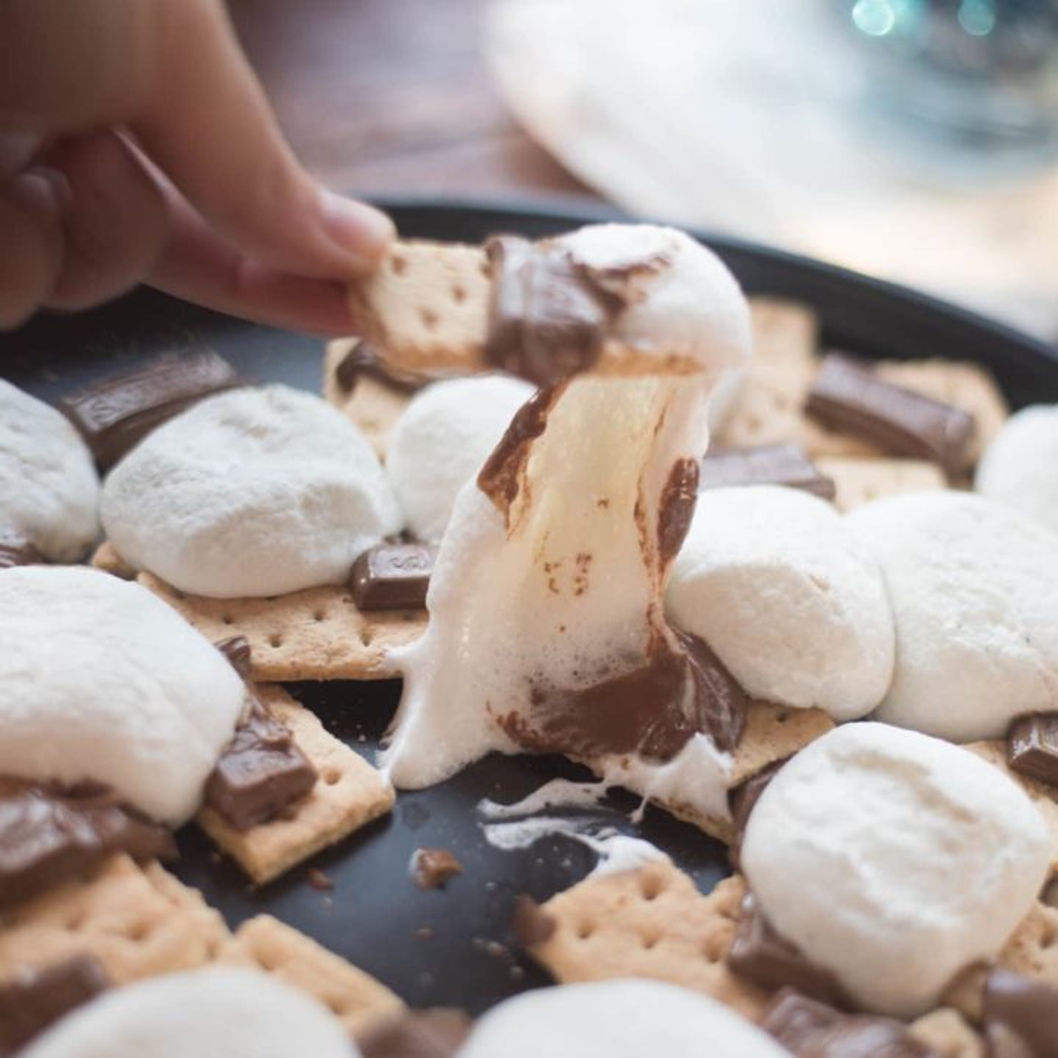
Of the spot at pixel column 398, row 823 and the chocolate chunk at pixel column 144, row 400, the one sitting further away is the chocolate chunk at pixel column 144, row 400.
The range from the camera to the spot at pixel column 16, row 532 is 39.5 cm.
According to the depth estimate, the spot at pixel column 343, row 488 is 40.1 cm from the camera.
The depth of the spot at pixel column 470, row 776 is 38.0 cm.
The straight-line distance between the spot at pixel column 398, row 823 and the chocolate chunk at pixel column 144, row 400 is 11.2 cm.
